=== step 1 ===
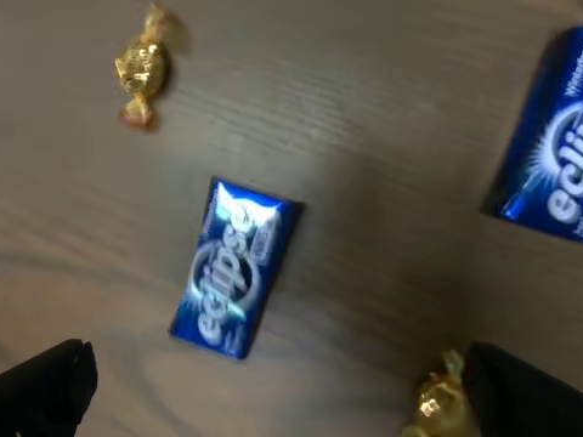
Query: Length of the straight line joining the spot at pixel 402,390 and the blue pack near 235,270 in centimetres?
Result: 10.1
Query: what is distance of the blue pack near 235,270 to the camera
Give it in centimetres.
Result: 17.9
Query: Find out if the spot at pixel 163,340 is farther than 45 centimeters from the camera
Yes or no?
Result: No.
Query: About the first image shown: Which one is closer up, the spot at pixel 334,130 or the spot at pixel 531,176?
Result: spot at pixel 531,176
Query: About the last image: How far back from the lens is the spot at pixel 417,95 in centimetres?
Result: 17.8
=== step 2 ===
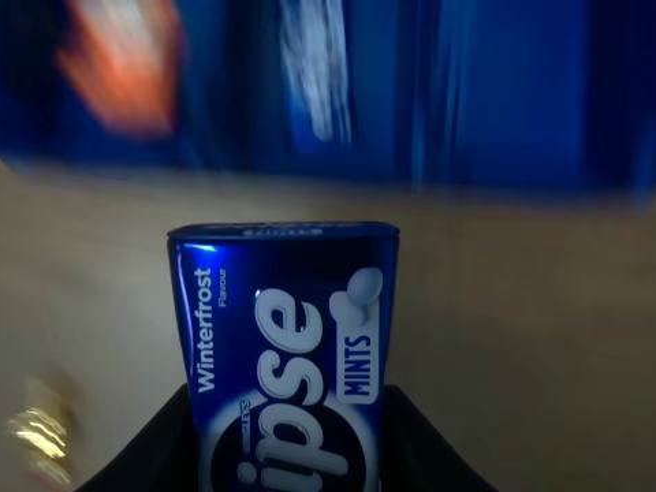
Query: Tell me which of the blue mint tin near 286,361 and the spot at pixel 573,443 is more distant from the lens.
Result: spot at pixel 573,443
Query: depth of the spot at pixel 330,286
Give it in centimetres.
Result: 6.8
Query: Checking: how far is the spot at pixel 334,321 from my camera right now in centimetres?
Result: 6.8
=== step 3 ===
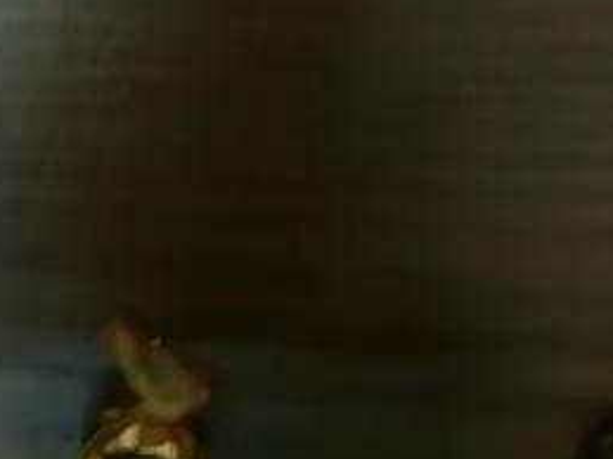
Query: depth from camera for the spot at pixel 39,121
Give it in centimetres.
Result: 10.3
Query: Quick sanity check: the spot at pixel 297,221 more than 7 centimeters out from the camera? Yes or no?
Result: Yes.
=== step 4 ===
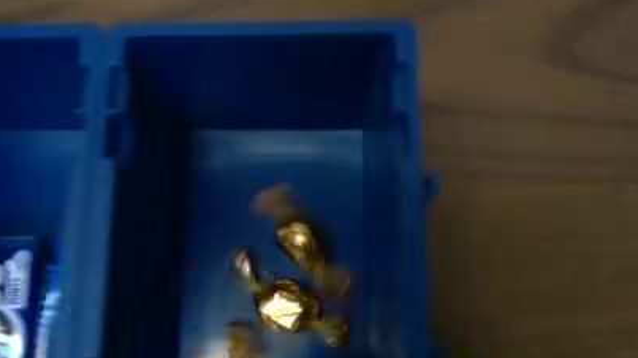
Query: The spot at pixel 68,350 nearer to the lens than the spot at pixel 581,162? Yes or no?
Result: Yes.
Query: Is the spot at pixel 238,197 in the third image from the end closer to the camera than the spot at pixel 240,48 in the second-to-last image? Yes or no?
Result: No.
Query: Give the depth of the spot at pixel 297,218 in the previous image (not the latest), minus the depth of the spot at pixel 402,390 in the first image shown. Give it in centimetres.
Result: -7.8
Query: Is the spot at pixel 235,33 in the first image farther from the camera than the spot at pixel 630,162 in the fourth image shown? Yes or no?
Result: No.
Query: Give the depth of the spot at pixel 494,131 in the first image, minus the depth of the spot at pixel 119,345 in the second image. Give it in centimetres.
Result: -4.7
